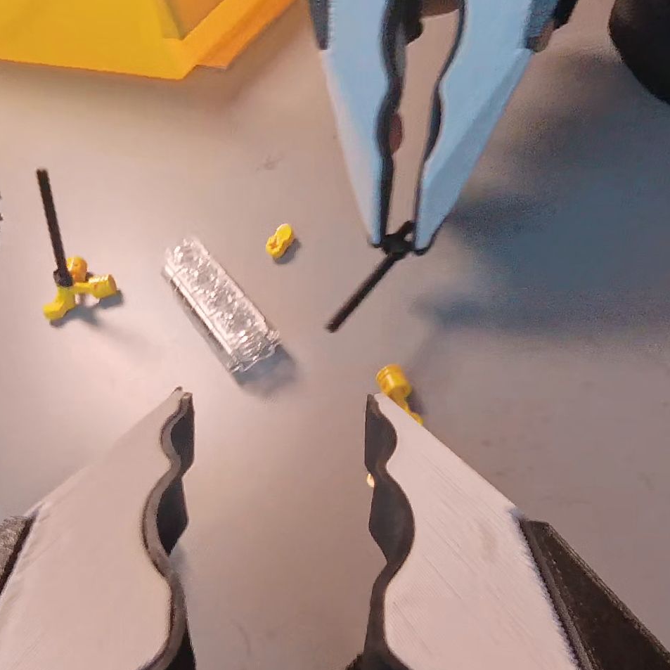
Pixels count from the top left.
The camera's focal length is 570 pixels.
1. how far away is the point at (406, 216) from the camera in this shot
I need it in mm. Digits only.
269
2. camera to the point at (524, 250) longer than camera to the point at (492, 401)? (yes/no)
yes
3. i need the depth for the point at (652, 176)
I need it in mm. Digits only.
261
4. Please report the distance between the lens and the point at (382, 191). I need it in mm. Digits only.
218
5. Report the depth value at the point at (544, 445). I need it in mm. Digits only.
185
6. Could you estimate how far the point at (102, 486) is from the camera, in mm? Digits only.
95
